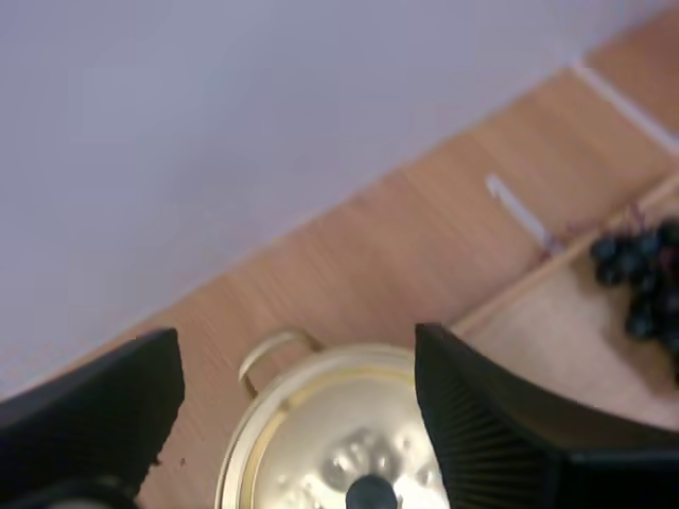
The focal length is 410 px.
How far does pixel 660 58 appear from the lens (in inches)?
17.21

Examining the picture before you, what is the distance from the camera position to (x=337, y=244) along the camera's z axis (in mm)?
367

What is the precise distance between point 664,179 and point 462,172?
18.7 cm

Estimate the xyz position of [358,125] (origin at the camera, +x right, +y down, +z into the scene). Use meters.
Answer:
(0.008, -0.093, 0.300)

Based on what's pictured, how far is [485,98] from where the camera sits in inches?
15.06

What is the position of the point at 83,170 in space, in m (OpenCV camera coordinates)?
(-0.125, -0.040, 0.194)

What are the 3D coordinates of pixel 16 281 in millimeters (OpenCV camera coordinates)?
(-184, 16, 227)

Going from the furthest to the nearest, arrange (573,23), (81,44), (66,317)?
1. (573,23)
2. (66,317)
3. (81,44)

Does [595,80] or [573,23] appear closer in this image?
[573,23]

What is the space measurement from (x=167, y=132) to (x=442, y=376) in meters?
0.181

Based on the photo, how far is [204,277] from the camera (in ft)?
1.152

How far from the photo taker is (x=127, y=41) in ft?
0.523

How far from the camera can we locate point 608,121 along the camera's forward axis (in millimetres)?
408

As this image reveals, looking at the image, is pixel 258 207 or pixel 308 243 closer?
pixel 258 207

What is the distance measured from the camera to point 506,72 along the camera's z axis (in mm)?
367

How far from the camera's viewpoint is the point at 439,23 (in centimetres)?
26.0

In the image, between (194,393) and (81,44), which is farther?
(194,393)

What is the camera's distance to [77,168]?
19.2 cm

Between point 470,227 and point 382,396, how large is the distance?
18.4 centimetres

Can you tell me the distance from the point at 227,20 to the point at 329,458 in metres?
0.229

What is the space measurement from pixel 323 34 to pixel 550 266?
0.794 feet

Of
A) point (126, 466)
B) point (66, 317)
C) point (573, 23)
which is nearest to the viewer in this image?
point (126, 466)

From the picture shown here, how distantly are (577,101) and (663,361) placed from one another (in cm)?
26.2
